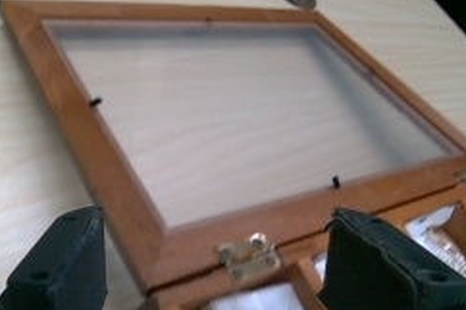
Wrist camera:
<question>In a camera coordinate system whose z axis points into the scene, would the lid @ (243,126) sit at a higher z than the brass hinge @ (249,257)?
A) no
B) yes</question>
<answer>B)</answer>
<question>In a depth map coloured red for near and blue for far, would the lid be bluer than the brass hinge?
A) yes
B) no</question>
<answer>A)</answer>
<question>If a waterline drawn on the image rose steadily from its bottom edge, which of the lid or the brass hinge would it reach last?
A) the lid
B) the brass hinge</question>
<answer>A)</answer>
